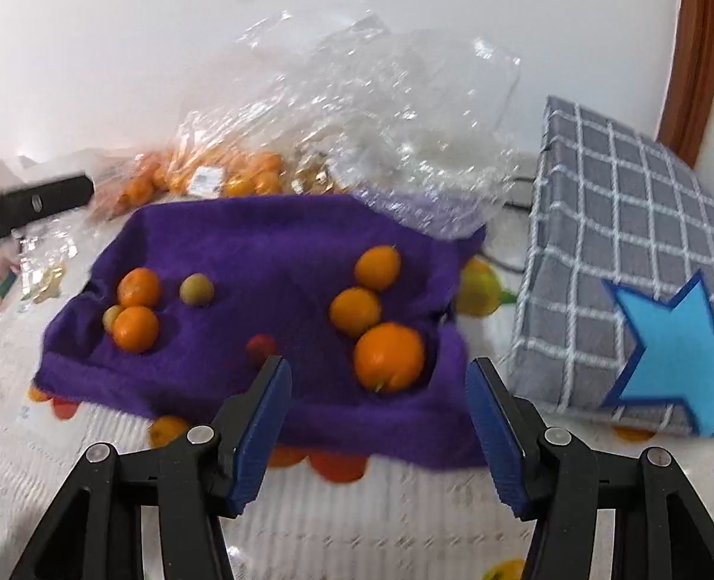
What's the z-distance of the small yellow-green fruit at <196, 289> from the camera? 28.2 cm
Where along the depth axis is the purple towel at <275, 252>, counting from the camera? 32.9 cm
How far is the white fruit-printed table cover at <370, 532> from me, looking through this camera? 17.3 cm
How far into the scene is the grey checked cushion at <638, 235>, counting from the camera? 25.0 cm
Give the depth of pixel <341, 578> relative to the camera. 15.4 cm
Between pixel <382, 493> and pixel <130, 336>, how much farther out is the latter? 6.1 cm
